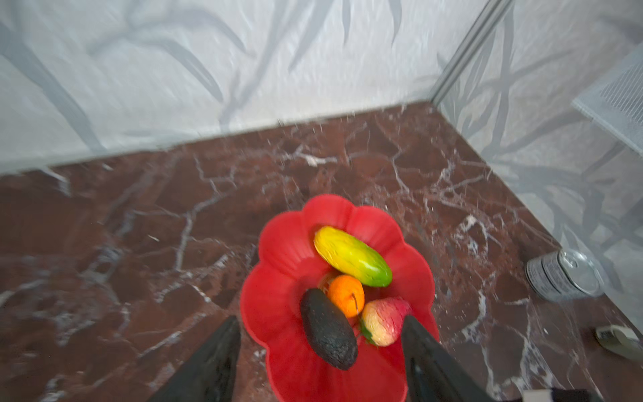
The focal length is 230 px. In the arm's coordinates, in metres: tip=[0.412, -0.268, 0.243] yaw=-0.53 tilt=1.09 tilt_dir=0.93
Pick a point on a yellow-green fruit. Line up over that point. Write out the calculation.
Yellow-green fruit: pixel (353, 258)
Going straight down, the gripper lands at: (281, 354)
Error right in the picture ≈ 0.090 m
Error up in the picture ≈ 0.104 m
Picture right, in the arm's axes = (cos(yaw), sin(yaw)) = (cos(-0.53), sin(-0.53)) = (0.863, -0.506)
Picture up, in the arm's axes = (-sin(yaw), cos(yaw)) = (0.506, 0.863)
Move = error right × picture right + error up × picture up = 0.090 × (0.863, -0.506) + 0.104 × (0.506, 0.863) = (0.130, 0.044) m
Target = tip + move = (0.412, -0.268) + (0.130, 0.044) = (0.542, -0.224) m
Length of the move = √(0.130² + 0.044²) = 0.137 m
Lined up to begin with (within 0.02 m)? 0.137 ≥ 0.02, so no
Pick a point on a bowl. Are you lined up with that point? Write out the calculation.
Bowl: pixel (291, 268)
Going straight down, the gripper lands at: (281, 354)
Error right in the picture ≈ 0.008 m
Error up in the picture ≈ 0.099 m
Picture right, in the arm's axes = (cos(yaw), sin(yaw)) = (cos(-0.53), sin(-0.53)) = (0.863, -0.506)
Picture up, in the arm's axes = (-sin(yaw), cos(yaw)) = (0.506, 0.863)
Move = error right × picture right + error up × picture up = 0.008 × (0.863, -0.506) + 0.099 × (0.506, 0.863) = (0.057, 0.081) m
Target = tip + move = (0.412, -0.268) + (0.057, 0.081) = (0.469, -0.187) m
Length of the move = √(0.057² + 0.081²) = 0.099 m
Lined up (within 0.02 m)? 0.099 ≥ 0.02, so no
